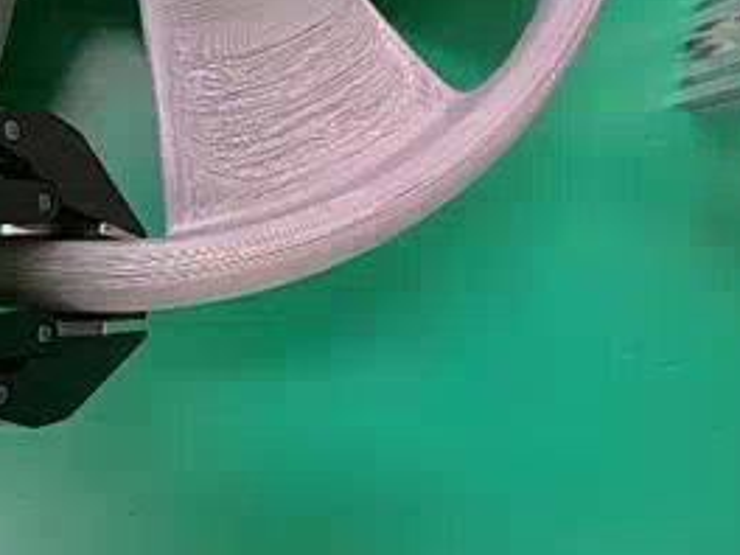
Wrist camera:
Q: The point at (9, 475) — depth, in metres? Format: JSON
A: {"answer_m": 0.194}
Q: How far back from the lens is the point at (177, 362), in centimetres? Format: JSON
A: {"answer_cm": 21.1}
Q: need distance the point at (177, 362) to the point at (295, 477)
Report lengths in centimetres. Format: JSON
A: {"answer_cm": 6.1}
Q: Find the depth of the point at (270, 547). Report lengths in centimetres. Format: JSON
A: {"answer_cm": 22.3}
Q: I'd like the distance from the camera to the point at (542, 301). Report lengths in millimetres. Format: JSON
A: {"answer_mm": 265}
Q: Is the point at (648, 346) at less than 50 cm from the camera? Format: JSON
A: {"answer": true}
